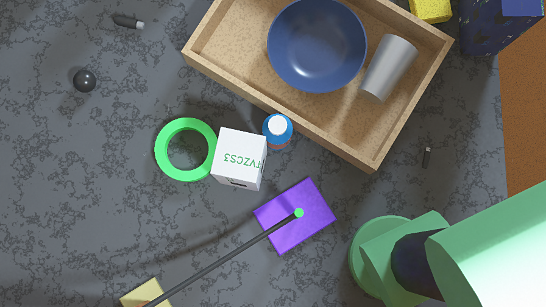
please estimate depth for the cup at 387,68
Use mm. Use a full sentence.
From where the picture was taken, the cup at 387,68 is about 1056 mm away.

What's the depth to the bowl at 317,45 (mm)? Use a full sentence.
The distance from the camera to the bowl at 317,45 is 1124 mm.

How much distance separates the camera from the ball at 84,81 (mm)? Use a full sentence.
In camera coordinates, the ball at 84,81 has a depth of 1083 mm.

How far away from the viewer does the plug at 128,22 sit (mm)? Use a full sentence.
The plug at 128,22 has a depth from the camera of 1118 mm.

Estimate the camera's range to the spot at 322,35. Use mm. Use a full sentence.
The spot at 322,35 is at a depth of 1127 mm.

